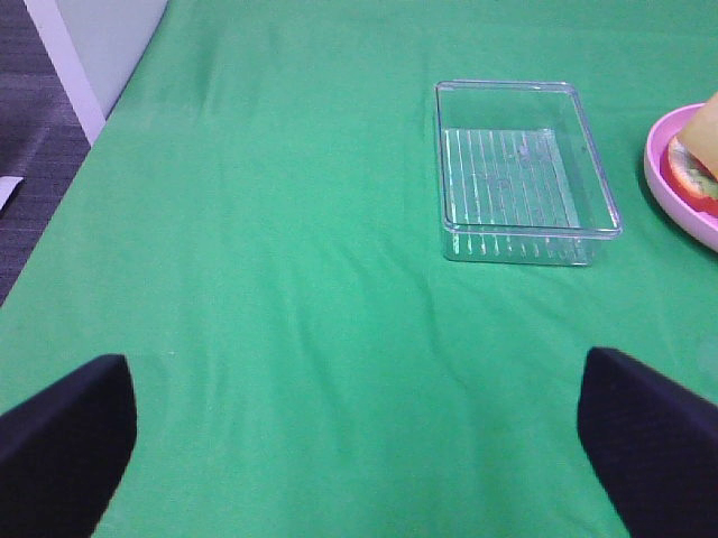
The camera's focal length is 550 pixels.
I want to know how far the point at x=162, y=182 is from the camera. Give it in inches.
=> around 20.3 in
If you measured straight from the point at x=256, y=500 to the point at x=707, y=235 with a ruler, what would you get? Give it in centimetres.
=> around 39.2 cm
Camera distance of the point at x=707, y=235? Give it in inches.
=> around 17.6 in
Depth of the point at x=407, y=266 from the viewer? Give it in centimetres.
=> around 45.4 cm
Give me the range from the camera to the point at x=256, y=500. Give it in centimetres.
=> around 33.9 cm
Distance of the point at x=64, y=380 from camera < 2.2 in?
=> no
